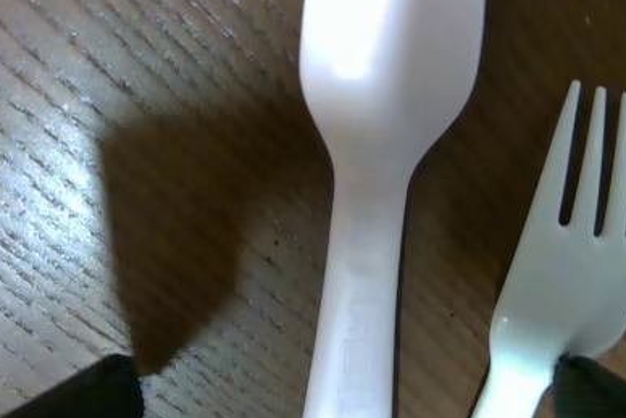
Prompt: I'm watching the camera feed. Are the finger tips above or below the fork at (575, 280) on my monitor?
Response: below

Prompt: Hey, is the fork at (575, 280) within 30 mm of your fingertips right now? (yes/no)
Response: no

